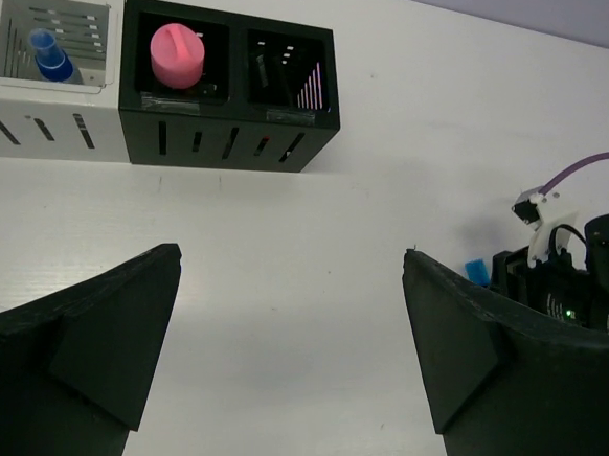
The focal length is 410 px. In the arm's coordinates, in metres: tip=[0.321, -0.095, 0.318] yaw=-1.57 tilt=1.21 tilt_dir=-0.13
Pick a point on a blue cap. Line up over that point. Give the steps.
Blue cap: at (49, 57)
Spot straight below the gripper: (201, 310)
Error right in the picture ≈ -0.138 m
Error up in the picture ≈ 0.164 m
Picture right, in the arm's axes = (cos(yaw), sin(yaw)) = (cos(-1.57), sin(-1.57)) = (0.001, -1.000)
Picture up, in the arm's axes = (-sin(yaw), cos(yaw)) = (1.000, 0.001)
Move = error right · picture right + error up · picture up = -0.138 · (0.001, -1.000) + 0.164 · (1.000, 0.001) = (0.164, 0.138) m
Target = tip + move = (0.321, -0.095) + (0.164, 0.138) = (0.485, 0.043) m
Length of the move = √(0.164² + 0.138²) = 0.214 m
Lined up before the move (within 0.02 m)? 0.214 ≥ 0.02, so no
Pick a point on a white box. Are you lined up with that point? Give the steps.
White box: at (34, 128)
Spot straight below the gripper: (201, 310)
Error right in the picture ≈ -0.159 m
Error up in the picture ≈ 0.137 m
Picture right, in the arm's axes = (cos(yaw), sin(yaw)) = (cos(-1.57), sin(-1.57)) = (0.001, -1.000)
Picture up, in the arm's axes = (-sin(yaw), cos(yaw)) = (1.000, 0.001)
Move = error right · picture right + error up · picture up = -0.159 · (0.001, -1.000) + 0.137 · (1.000, 0.001) = (0.137, 0.159) m
Target = tip + move = (0.321, -0.095) + (0.137, 0.159) = (0.458, 0.064) m
Length of the move = √(0.137² + 0.159²) = 0.210 m
Lined up (within 0.02 m)? 0.210 ≥ 0.02, so no
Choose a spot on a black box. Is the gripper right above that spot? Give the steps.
Black box: at (196, 143)
Spot straight below the gripper: (201, 310)
Error right in the picture ≈ -0.026 m
Error up in the picture ≈ 0.149 m
Picture right, in the arm's axes = (cos(yaw), sin(yaw)) = (cos(-1.57), sin(-1.57)) = (0.001, -1.000)
Picture up, in the arm's axes = (-sin(yaw), cos(yaw)) = (1.000, 0.001)
Move = error right · picture right + error up · picture up = -0.026 · (0.001, -1.000) + 0.149 · (1.000, 0.001) = (0.149, 0.026) m
Target = tip + move = (0.321, -0.095) + (0.149, 0.026) = (0.470, -0.069) m
Length of the move = √(0.149² + 0.026²) = 0.151 m
Lined up (within 0.02 m)? 0.151 ≥ 0.02, so no
